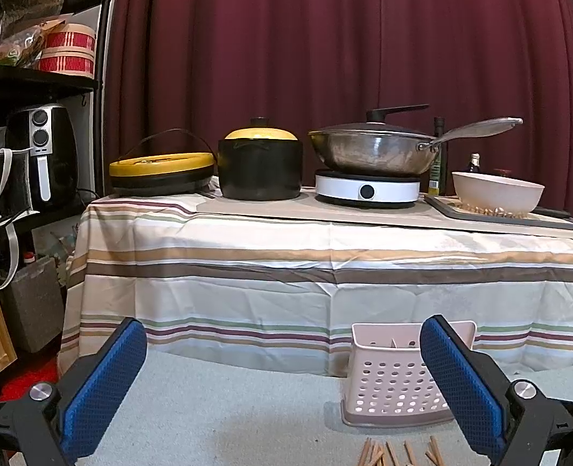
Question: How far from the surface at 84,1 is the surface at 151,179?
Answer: 30.3 inches

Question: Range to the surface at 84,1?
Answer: 30.6 inches

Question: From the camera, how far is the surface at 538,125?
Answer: 33.0 inches

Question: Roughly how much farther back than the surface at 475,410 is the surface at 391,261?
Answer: 19.2 inches

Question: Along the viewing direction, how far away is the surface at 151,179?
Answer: 28.8 inches

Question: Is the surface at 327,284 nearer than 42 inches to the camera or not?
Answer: Yes

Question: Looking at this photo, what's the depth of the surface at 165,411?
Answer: 16.5 inches

